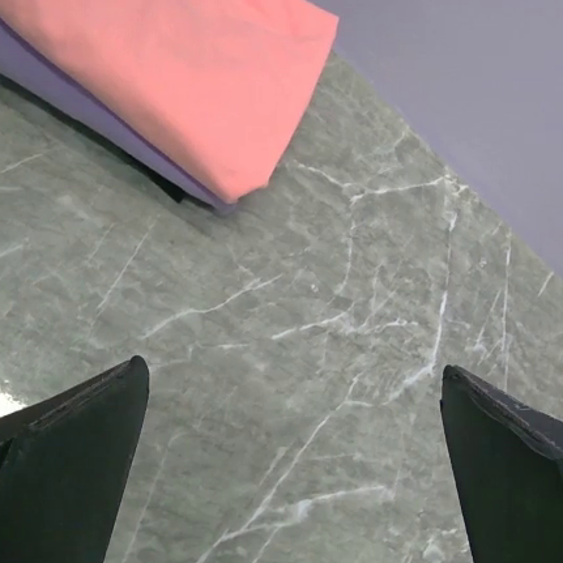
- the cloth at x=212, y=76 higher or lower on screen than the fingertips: Higher
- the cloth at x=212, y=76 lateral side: Left
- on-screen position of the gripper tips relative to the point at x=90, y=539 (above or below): Above
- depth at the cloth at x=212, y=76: 35.3 cm
